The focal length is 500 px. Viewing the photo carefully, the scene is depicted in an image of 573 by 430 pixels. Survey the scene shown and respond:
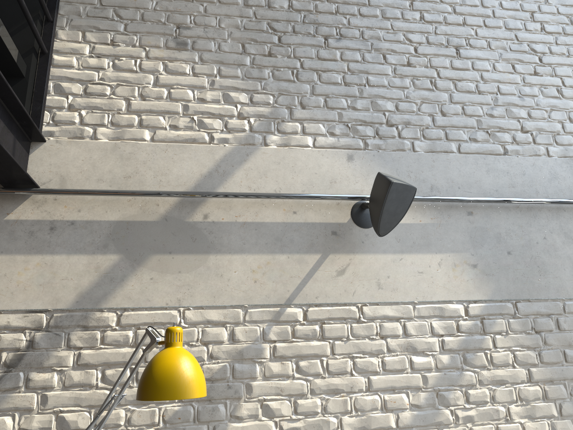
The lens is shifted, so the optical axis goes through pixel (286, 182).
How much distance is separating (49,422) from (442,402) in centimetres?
167

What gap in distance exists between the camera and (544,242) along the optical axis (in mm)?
2613

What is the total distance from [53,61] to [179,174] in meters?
0.85

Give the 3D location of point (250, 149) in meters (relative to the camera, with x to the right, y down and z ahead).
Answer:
(-0.18, -0.17, 2.48)

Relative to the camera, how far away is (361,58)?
2795 millimetres

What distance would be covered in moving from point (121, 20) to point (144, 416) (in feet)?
6.26

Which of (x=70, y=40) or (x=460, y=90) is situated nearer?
(x=70, y=40)

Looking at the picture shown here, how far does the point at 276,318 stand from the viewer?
223 centimetres

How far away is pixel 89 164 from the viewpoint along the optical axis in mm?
2311

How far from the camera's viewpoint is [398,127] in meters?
2.68

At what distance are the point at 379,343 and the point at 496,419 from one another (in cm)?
63

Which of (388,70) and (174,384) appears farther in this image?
(388,70)

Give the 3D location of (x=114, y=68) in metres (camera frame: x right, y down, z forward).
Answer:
(-0.87, -0.58, 2.50)

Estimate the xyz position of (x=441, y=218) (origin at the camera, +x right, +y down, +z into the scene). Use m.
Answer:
(0.80, 0.18, 2.55)

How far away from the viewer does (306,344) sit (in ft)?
7.29

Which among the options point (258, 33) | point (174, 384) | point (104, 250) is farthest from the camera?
point (258, 33)

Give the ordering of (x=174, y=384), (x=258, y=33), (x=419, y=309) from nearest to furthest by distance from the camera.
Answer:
(x=174, y=384)
(x=419, y=309)
(x=258, y=33)

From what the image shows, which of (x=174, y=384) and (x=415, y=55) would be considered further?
(x=415, y=55)

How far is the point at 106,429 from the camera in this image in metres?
1.98

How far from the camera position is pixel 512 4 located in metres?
3.14

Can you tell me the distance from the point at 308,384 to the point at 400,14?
83.8 inches

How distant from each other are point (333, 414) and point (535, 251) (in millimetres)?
1341

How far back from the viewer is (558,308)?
8.21 feet
